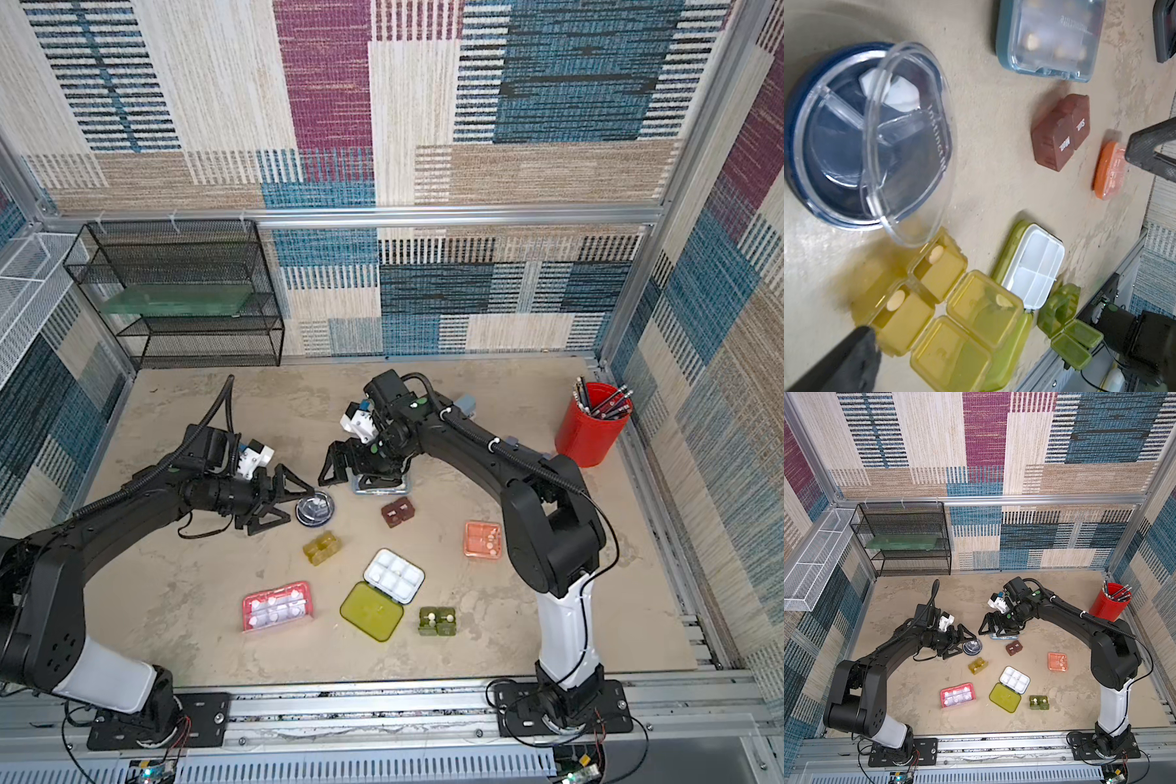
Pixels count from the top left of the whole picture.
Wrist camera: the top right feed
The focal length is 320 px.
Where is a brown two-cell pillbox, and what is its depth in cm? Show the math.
Location: (1061, 134)
Edge pixels: (1035, 161), (1087, 96)
Size in pixels = √((1087 − 1035)² + (161 − 96)²) = 83 px
Real size ≈ 6.4 cm
Distance = focal length × real size / size in pixels = 320 × 6.4 / 83 = 24.7 cm
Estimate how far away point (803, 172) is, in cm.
11.2
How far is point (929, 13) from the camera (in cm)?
14.6
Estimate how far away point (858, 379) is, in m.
0.08
